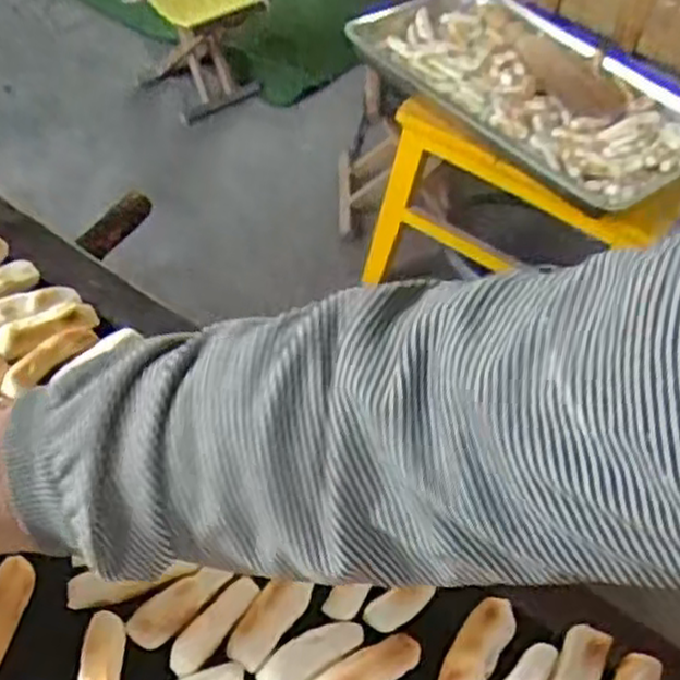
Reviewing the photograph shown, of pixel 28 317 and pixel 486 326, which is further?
pixel 28 317

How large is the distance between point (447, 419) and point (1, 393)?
0.338 meters

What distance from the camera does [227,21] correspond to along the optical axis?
7.113ft

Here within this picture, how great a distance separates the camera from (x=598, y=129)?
161.8 centimetres

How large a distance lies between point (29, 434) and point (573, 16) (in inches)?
69.40

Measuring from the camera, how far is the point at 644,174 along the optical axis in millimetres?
1534

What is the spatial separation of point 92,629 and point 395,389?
231 millimetres

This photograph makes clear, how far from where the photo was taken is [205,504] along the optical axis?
0.305 meters

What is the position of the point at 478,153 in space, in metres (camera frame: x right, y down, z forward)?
(0.227, -0.305, 1.529)

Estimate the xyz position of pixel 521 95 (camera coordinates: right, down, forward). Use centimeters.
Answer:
(31.8, -42.8, 165.6)

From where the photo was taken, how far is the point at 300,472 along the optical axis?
29.5cm

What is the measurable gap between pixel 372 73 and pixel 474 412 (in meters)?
1.547

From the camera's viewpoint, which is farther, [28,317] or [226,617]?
[28,317]

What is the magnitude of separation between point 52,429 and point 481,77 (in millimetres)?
1533

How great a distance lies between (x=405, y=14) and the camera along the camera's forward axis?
1.736 meters

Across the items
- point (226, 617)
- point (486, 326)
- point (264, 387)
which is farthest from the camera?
point (226, 617)

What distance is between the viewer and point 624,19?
176.0 cm

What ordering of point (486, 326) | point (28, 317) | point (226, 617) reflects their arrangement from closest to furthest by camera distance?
1. point (486, 326)
2. point (226, 617)
3. point (28, 317)

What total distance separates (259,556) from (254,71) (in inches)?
79.82

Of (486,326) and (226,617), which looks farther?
(226,617)

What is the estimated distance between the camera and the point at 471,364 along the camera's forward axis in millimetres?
257

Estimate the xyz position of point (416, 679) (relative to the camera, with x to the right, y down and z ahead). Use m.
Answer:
(0.042, 0.183, 0.450)

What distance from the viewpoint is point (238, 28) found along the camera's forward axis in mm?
2150
